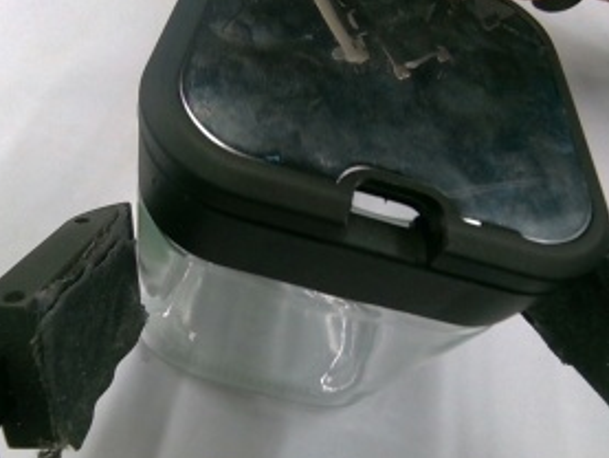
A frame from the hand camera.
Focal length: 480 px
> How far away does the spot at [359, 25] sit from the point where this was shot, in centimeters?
9.4cm
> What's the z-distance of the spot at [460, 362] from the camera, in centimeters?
15.6cm
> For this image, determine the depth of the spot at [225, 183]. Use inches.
2.6in
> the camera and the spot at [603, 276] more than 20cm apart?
no
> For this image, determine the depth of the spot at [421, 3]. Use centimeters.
10.3cm
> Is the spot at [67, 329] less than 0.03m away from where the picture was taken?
no
